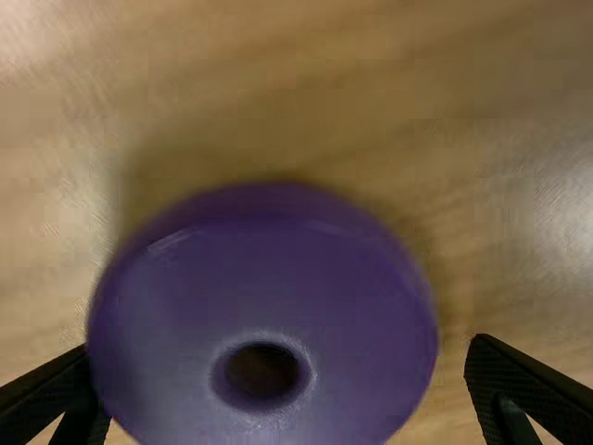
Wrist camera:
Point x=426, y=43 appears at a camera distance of 7 centimetres.
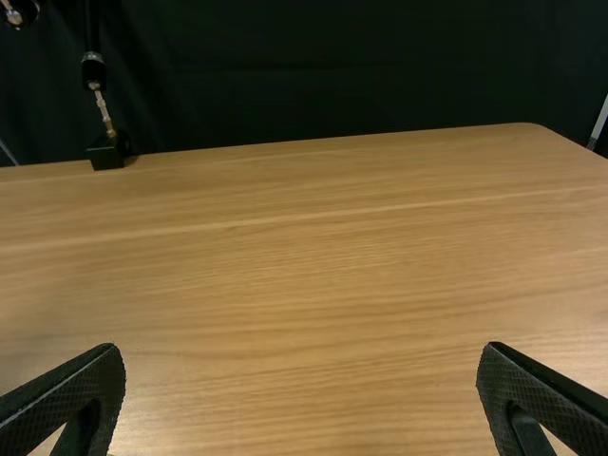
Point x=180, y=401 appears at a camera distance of 24 centimetres.
